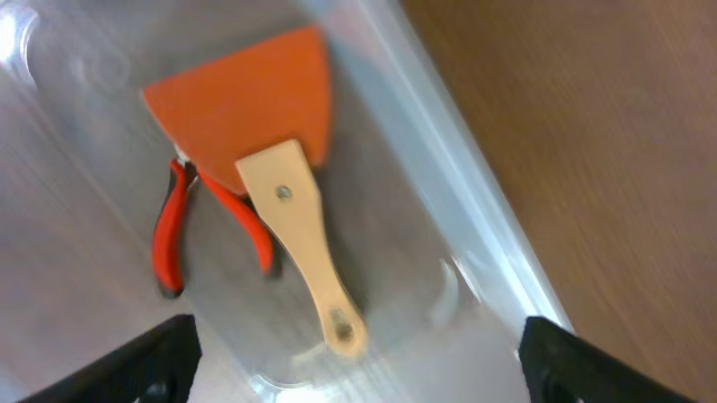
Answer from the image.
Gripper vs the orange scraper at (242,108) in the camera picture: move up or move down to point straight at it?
up
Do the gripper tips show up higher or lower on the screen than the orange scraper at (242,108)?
lower
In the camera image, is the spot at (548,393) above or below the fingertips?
below
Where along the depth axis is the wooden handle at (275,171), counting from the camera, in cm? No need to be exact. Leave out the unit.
19
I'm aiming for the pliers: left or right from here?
left
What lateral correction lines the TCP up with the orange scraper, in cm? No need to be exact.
6 left
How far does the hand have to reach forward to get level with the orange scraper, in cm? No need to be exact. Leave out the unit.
12
